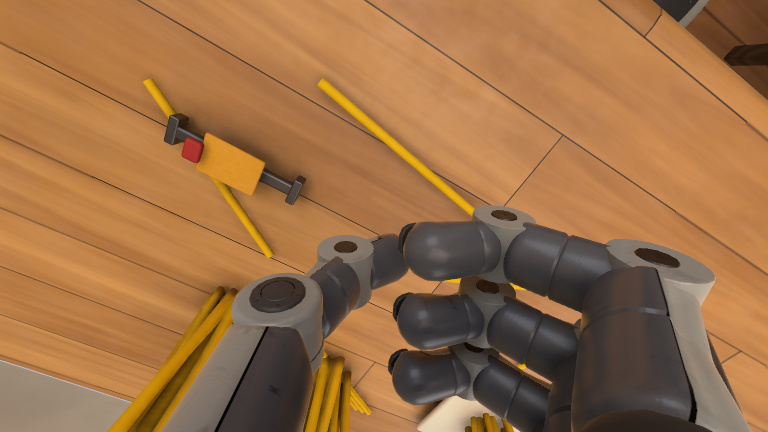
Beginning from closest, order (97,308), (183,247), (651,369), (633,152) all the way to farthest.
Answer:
1. (651,369)
2. (633,152)
3. (183,247)
4. (97,308)

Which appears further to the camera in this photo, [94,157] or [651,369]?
[94,157]

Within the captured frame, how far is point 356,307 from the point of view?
13.5 cm

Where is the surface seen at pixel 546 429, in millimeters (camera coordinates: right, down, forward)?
(41, 55, 76)

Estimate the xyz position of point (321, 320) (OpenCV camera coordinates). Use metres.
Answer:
(-0.022, 0.037, 0.106)

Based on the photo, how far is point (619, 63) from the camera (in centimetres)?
27.9

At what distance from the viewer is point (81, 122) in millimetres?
315

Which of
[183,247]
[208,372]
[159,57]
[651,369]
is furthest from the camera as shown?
[183,247]

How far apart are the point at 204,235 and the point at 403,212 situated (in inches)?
9.79

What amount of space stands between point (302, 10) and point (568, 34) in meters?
0.240

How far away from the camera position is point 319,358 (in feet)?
0.348

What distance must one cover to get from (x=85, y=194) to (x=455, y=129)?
1.416 feet

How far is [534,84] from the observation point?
289mm

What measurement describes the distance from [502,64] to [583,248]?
0.831ft

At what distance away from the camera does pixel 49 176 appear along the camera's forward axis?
0.343 m

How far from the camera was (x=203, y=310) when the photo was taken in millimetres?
366

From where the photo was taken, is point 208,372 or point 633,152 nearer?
point 208,372

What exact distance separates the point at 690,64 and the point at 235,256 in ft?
1.721

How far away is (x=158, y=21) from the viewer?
27.4 centimetres

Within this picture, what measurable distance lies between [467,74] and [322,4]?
146 millimetres

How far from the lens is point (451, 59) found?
28.1 cm

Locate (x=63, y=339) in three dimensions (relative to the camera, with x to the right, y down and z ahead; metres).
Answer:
(-0.493, 0.190, 0.460)

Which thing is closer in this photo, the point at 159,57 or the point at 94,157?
the point at 159,57
